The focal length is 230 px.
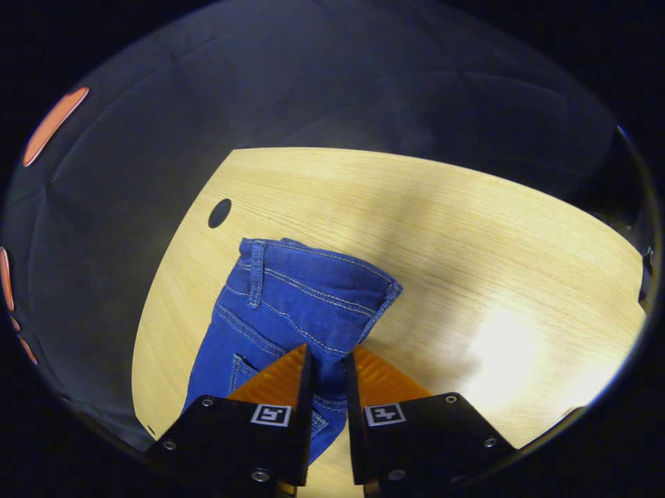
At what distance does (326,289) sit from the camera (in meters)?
0.156

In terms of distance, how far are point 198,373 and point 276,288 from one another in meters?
0.169

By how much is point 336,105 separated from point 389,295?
504 mm

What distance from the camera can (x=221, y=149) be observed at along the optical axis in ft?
1.193

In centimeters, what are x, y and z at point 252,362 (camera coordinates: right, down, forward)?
(-6.8, 11.1, 15.9)

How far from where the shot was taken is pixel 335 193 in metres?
0.215

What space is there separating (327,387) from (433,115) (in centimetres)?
69.7

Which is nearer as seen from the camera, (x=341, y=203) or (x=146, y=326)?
(x=341, y=203)

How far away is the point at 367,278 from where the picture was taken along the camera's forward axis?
0.491 feet

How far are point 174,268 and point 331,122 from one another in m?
0.493

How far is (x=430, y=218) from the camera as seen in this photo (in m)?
0.160

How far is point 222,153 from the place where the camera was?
370mm

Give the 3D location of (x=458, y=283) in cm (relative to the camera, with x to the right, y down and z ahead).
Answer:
(8.5, 2.6, 13.2)

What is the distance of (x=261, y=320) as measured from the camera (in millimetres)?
175

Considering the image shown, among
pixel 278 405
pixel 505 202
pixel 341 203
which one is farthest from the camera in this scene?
pixel 341 203

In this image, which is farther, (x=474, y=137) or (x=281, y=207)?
(x=474, y=137)

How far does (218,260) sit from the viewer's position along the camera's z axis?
26.2 cm

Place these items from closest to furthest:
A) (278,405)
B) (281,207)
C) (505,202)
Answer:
(278,405) → (505,202) → (281,207)

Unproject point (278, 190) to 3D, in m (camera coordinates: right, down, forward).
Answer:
(-0.066, -0.083, 0.262)

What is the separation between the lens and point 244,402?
63 mm

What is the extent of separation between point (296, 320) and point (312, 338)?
0.021 metres

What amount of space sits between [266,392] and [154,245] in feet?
1.369
